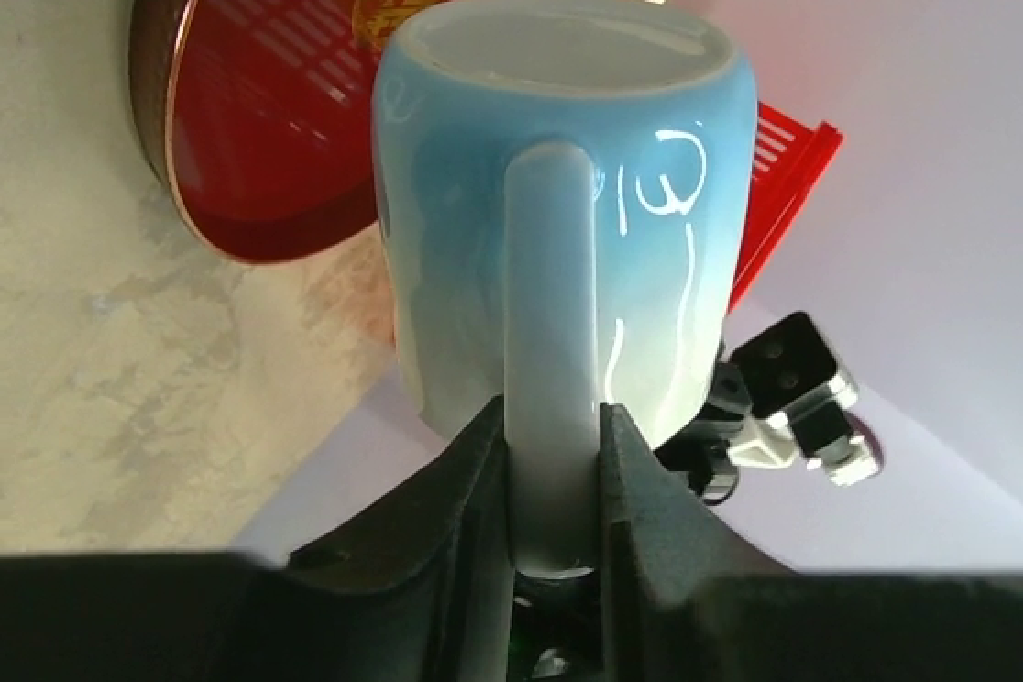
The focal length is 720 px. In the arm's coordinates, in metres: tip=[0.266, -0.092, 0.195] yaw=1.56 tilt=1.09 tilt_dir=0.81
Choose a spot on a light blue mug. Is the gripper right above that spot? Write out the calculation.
Light blue mug: pixel (563, 134)
Where the gripper would land: (468, 338)
Offset right in the image ≈ 0.041 m
Offset up in the image ≈ 0.027 m
Image right, in the arm's axes = (cos(yaw), sin(yaw)) = (cos(1.56), sin(1.56)) = (0.011, 1.000)
Image up, in the arm's axes = (-sin(yaw), cos(yaw)) = (-1.000, 0.011)
Move = offset right · image right + offset up · image up = 0.041 · (0.011, 1.000) + 0.027 · (-1.000, 0.011) = (-0.027, 0.041) m
New position = tip + move = (0.266, -0.092) + (-0.027, 0.041) = (0.239, -0.051) m
Distance to move = √((-0.027)² + 0.041²) = 0.049 m
Lined up (within 0.02 m)? 0.049 ≥ 0.02, so no
